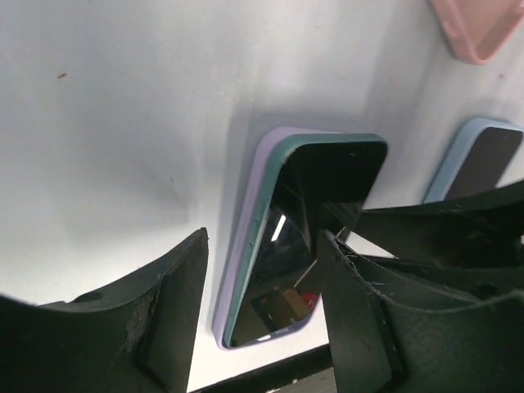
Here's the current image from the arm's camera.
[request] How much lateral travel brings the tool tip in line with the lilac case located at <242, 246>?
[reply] 0.4in to the left.
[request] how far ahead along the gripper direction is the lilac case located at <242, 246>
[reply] 0.4in.
